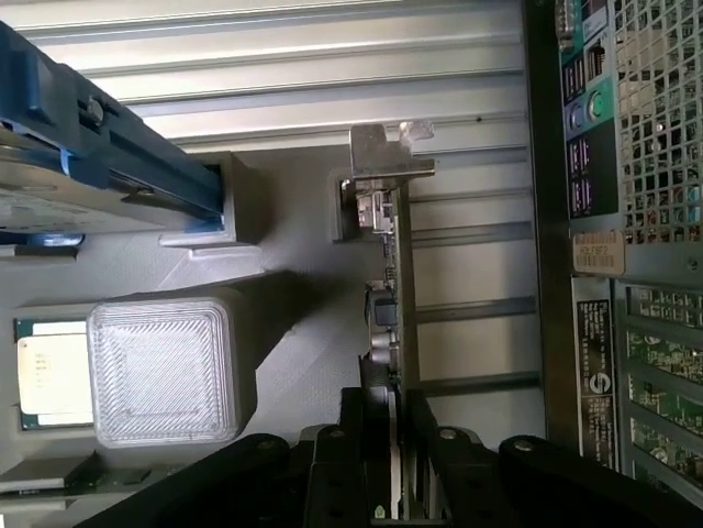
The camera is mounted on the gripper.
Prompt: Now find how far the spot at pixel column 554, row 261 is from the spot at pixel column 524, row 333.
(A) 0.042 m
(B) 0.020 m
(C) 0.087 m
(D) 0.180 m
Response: A

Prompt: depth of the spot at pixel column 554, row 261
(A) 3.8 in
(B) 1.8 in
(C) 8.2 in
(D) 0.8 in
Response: C

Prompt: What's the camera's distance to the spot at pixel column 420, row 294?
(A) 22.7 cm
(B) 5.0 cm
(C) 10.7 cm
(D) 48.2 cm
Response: A

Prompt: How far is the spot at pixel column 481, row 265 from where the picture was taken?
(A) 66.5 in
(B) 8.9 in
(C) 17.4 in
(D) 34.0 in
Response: B

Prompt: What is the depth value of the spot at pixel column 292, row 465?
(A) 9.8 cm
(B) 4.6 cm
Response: A

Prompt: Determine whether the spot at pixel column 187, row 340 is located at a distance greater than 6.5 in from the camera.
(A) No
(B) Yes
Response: A

